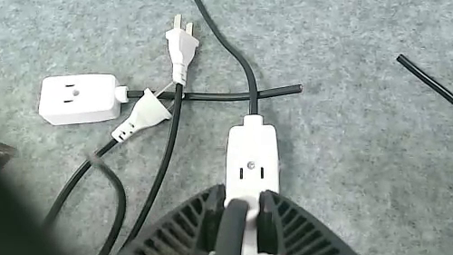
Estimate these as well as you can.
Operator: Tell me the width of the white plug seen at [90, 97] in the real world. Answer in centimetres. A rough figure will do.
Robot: 3 centimetres
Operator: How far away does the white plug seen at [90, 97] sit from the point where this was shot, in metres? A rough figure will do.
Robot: 0.27 metres
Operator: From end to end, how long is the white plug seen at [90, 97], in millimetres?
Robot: 56 millimetres
